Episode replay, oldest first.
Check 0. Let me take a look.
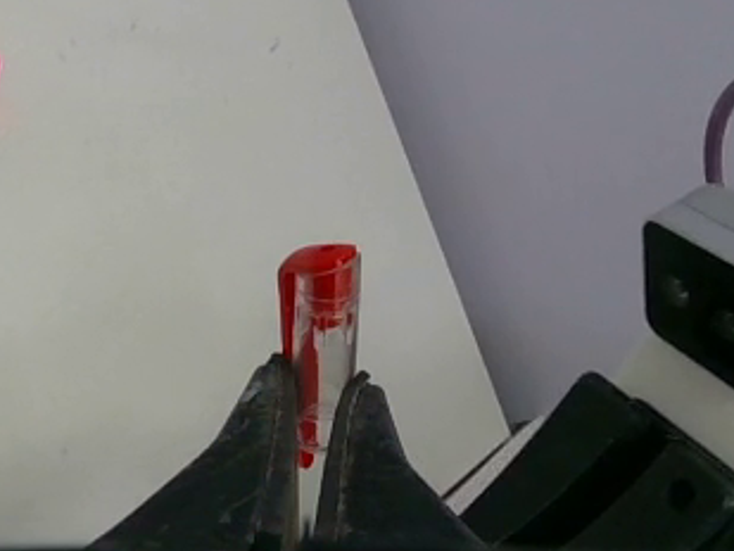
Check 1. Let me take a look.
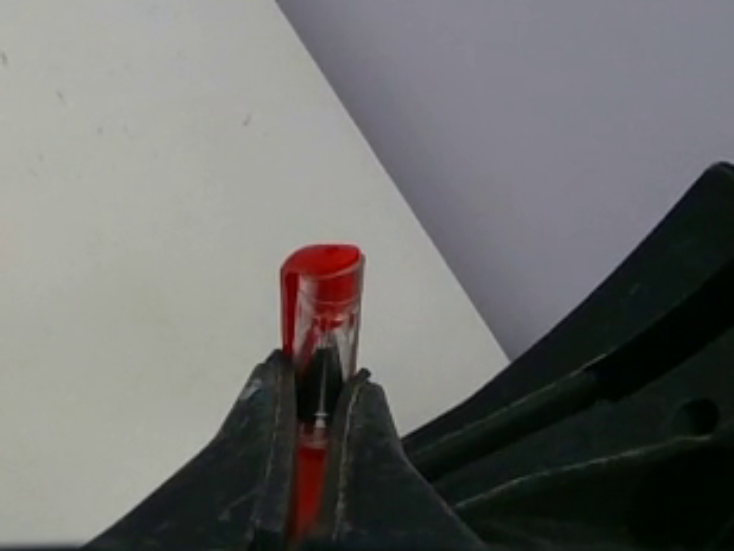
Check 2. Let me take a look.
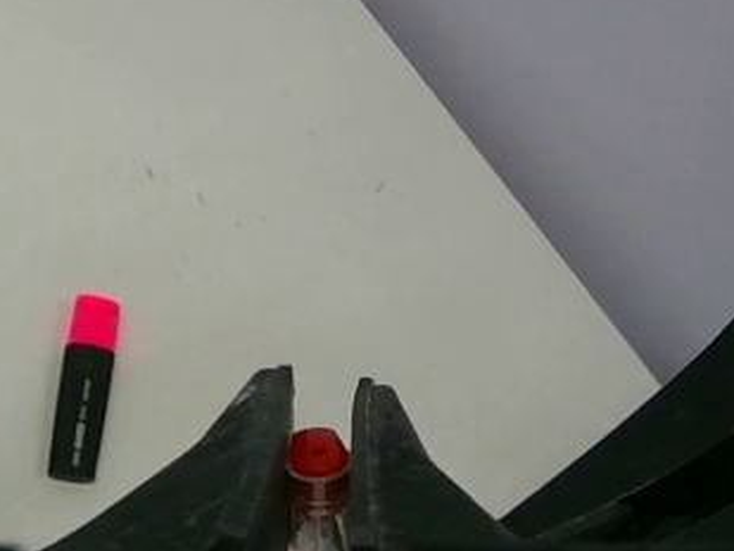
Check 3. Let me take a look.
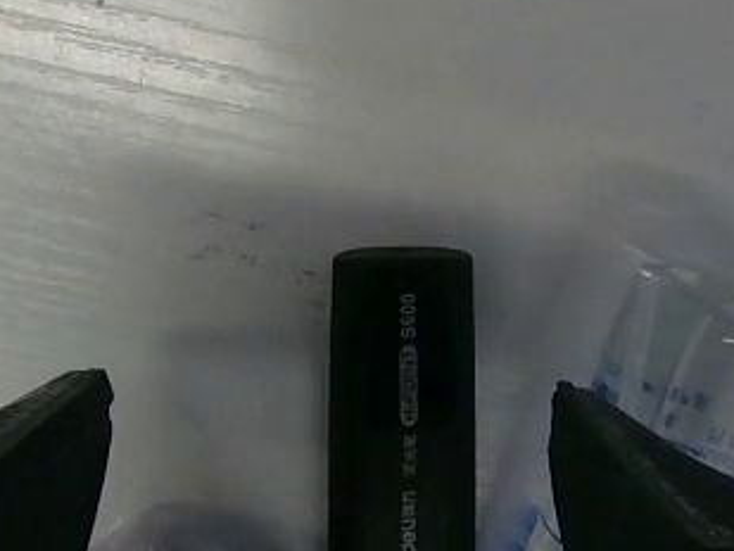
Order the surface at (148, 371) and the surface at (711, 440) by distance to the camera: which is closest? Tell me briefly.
The surface at (711, 440) is nearer.
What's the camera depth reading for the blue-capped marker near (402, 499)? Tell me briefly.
Close to 16.3 cm.
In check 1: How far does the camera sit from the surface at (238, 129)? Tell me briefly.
I'd say 64.8 cm.
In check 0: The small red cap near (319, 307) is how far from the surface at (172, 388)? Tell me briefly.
Just about 35.9 cm.
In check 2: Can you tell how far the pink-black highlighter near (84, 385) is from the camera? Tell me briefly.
Looks like 48.6 cm.
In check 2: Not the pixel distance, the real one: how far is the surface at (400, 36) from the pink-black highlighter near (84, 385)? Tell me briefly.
I'd say 49.4 cm.
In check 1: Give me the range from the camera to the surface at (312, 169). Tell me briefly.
Around 68.4 cm.
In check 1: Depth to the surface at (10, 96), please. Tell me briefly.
It's 52.0 cm away.
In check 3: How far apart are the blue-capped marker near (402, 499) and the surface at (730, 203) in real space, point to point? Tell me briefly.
They're about 7.8 cm apart.
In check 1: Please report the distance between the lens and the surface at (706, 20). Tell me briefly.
64.3 cm from the camera.
